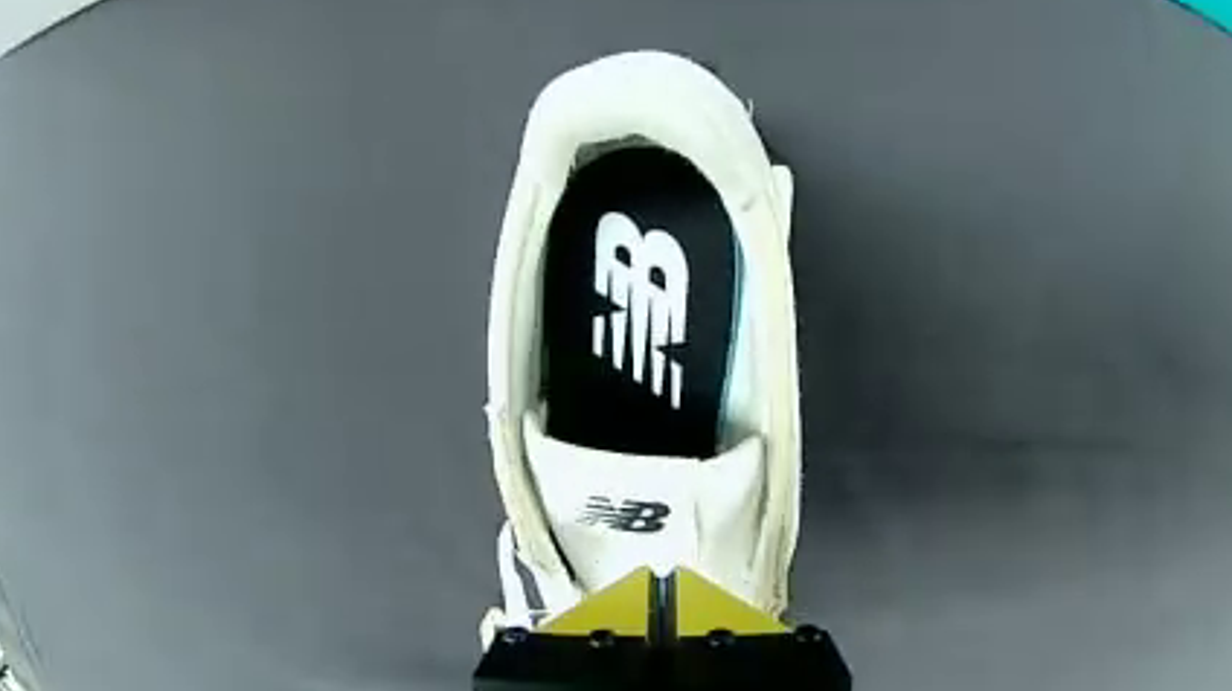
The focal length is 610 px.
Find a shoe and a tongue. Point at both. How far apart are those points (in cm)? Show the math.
Shoe: at (643, 413), depth: about 19.5 cm
Tongue: at (626, 515), depth: about 13.0 cm
Offset in the image plane: about 1.5 cm
Depth offset = 19.5 - 13.0 = 6.5 cm
Total distance = sqrt(offset in the image plane^2 + depth offset^2) = sqrt(1.5^2 + 6.5^2) = 6.7 cm
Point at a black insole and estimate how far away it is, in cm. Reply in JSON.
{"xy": [643, 248], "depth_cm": 18.5}
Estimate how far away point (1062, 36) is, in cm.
20.3
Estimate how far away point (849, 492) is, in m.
0.23
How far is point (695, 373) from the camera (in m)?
0.19
